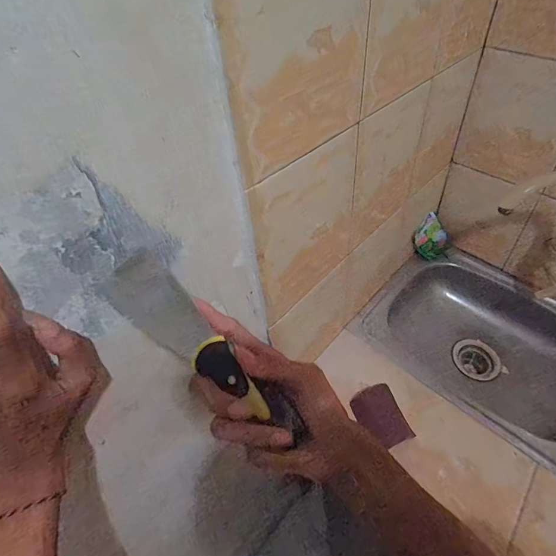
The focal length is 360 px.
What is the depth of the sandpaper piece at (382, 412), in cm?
65.7
